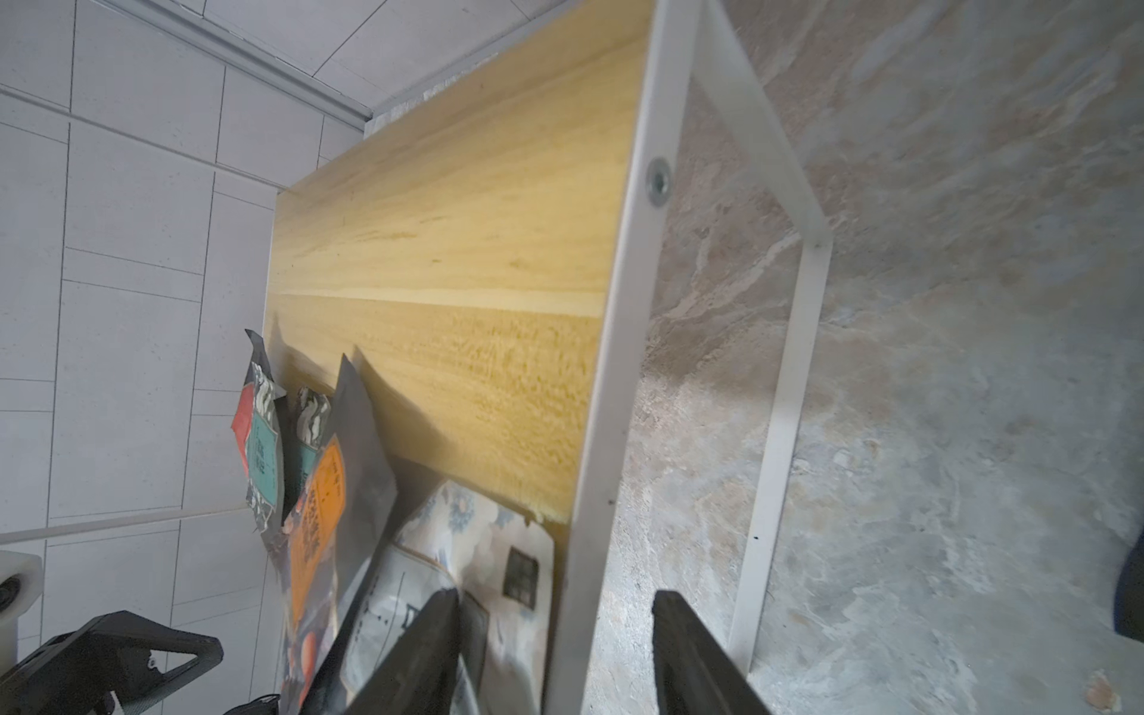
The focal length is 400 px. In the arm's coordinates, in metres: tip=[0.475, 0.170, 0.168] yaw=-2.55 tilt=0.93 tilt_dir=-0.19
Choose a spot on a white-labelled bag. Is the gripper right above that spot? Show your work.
White-labelled bag: pixel (445, 531)
Spot straight below the gripper: (556, 607)
Offset right in the picture ≈ -0.018 m
Offset up in the picture ≈ 0.017 m
Picture right, in the arm's axes = (cos(yaw), sin(yaw)) = (cos(-2.55), sin(-2.55)) = (-0.830, -0.558)
Picture up, in the arm's axes = (-sin(yaw), cos(yaw)) = (0.558, -0.830)
Move = offset right × picture right + offset up × picture up = -0.018 × (-0.830, -0.558) + 0.017 × (0.558, -0.830) = (0.024, -0.004) m
Goal = tip + move = (0.475, 0.170) + (0.024, -0.004) = (0.499, 0.166) m
Distance to move = √(0.024² + (-0.004)²) = 0.024 m
Lined up (within 0.02 m)? 0.024 ≥ 0.02, so no
